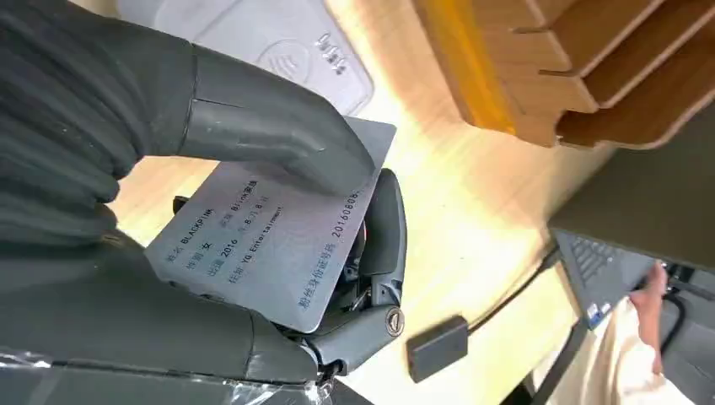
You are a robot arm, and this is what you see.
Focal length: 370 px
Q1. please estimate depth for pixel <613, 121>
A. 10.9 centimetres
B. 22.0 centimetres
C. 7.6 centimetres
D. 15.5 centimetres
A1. B.

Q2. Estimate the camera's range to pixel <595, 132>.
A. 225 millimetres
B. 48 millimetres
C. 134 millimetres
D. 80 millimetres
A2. A.

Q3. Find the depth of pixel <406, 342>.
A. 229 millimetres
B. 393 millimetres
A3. B.

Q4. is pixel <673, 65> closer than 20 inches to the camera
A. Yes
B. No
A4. A.

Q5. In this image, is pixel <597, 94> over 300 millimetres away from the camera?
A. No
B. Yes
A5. A.

